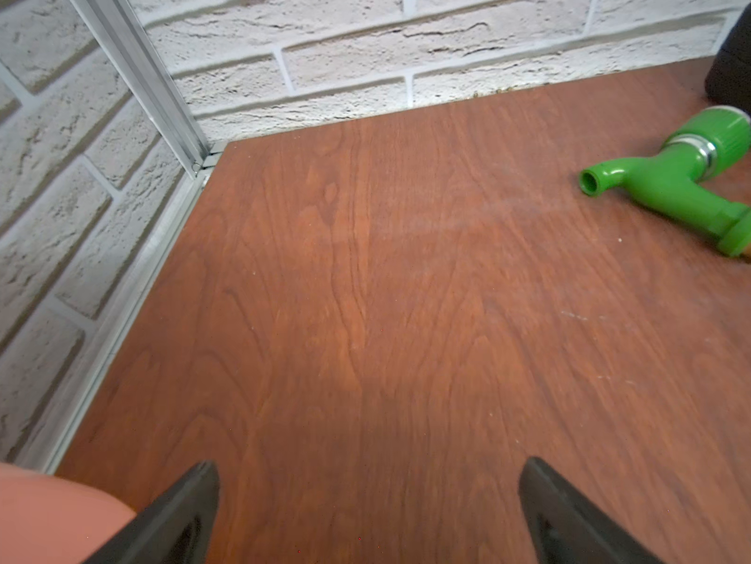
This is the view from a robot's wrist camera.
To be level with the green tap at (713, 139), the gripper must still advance 157 millimeters.
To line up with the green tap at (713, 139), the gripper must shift right.
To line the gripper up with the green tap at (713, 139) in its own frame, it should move 219 millimeters to the right and 78 millimeters up.
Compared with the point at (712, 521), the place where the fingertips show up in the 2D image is higher.
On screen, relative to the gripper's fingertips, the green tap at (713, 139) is higher.
